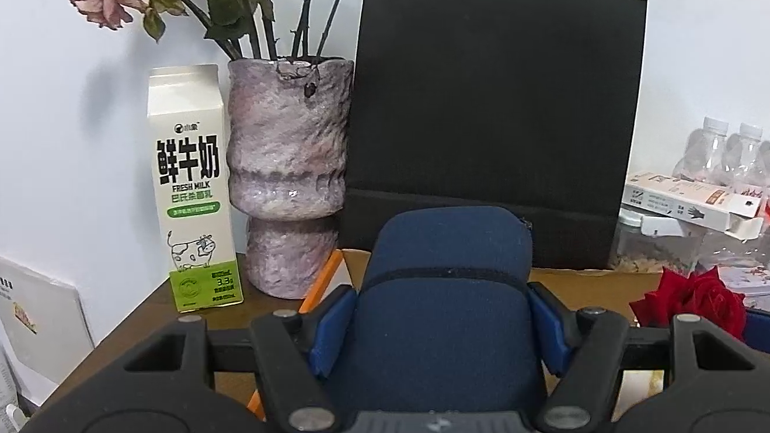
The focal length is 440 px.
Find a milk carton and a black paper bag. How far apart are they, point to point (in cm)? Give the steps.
Milk carton: pixel (184, 99), depth ≈ 33.1 cm
Black paper bag: pixel (492, 91), depth ≈ 36.4 cm
Difference across the image ≈ 26.9 cm
Depth difference = 36.4 - 33.1 = 3.3 cm
Total distance = √(difference across the image² + depth difference²) = √(26.9² + 3.3²) = 27.1 cm
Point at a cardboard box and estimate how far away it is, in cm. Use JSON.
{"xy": [703, 204], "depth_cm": 36.1}
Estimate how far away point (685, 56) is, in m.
0.45
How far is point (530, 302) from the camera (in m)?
0.13
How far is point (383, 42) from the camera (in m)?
0.36
